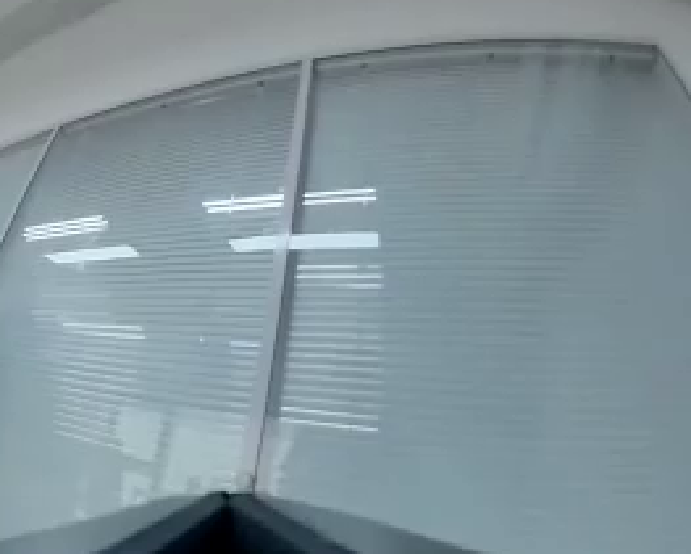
Query: Pick the nearer of pixel column 203, row 64 and pixel column 187, row 185. Use a full sentence.
Result: Of pixel column 203, row 64 and pixel column 187, row 185, the lower depth value goes to pixel column 187, row 185.
Query: How long would a straight line from pixel column 187, row 185 to pixel column 203, row 64 be? Use a full sentence.
Result: The real-world distance between pixel column 187, row 185 and pixel column 203, row 64 is approximately 612 mm.
Query: What is the depth value of pixel column 237, row 329? Use a full sentence.
Result: Measured from the camera, pixel column 237, row 329 is 805 mm away.
Query: camera to pixel column 369, row 324 distance pls
Use a full sentence.
Result: Pixel column 369, row 324 appears at a camera distance of 772 mm.
Query: What's the range from the camera to pixel column 303, row 208? Use a full sentence.
Result: The camera is separated from pixel column 303, row 208 by 925 mm.
Query: I'd like the distance from the camera to pixel column 440, row 450. Use a full sentence.
Result: Measured from the camera, pixel column 440, row 450 is 651 mm away.
Query: How far from the camera would you say pixel column 274, row 169 is? Use a full sentence.
Result: Pixel column 274, row 169 is at a depth of 995 mm.
